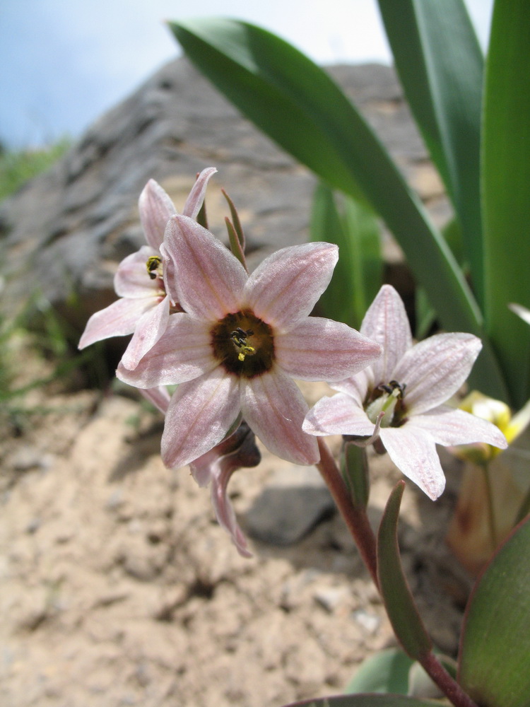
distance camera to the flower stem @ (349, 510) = 8.7 cm
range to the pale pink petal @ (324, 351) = 7.6 cm
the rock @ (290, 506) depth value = 17.4 cm
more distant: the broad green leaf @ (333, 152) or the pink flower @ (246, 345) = the broad green leaf
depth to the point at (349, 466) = 8.6 cm
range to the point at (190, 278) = 7.7 cm
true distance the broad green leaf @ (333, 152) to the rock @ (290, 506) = 8.9 cm
